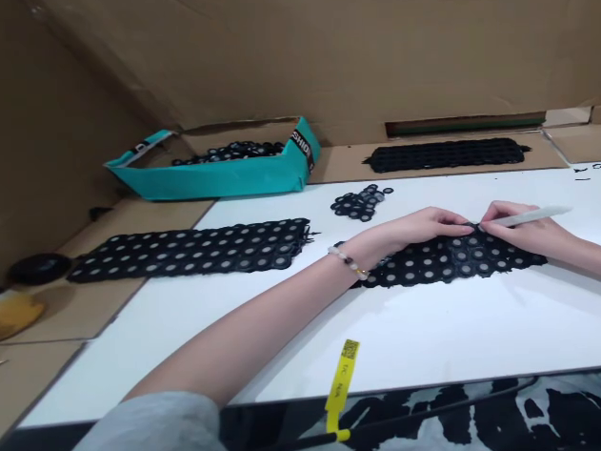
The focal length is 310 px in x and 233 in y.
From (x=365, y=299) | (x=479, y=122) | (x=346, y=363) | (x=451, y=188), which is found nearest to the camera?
(x=346, y=363)

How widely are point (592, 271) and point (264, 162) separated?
1.627 feet

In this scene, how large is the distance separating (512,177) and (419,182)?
17.1 centimetres

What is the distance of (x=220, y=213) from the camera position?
61.7 cm

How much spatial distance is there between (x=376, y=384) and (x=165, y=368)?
0.171m

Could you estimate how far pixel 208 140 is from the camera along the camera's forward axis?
2.481ft

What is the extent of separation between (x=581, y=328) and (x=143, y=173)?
0.680 m

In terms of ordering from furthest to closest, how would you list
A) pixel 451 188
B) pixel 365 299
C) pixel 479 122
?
pixel 479 122
pixel 451 188
pixel 365 299

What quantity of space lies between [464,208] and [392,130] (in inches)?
13.72

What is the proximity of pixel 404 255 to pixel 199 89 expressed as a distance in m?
0.547

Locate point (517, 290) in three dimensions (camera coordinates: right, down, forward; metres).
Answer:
(0.229, 0.103, 0.293)

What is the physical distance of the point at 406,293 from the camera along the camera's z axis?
35.4cm

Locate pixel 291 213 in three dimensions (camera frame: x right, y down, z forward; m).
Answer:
(-0.013, -0.026, 0.557)

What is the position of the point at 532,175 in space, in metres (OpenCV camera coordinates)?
(0.389, -0.115, 0.438)

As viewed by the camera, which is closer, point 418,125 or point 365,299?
point 365,299

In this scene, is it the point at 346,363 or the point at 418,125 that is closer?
the point at 346,363

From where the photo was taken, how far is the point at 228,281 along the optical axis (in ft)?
1.586

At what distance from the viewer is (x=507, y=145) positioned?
495mm

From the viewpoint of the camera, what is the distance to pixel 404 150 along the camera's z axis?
59.1cm

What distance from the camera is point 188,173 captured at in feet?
1.943

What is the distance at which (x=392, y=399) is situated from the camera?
327 mm

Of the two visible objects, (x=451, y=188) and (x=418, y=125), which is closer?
(x=451, y=188)

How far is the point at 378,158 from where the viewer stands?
58.8cm
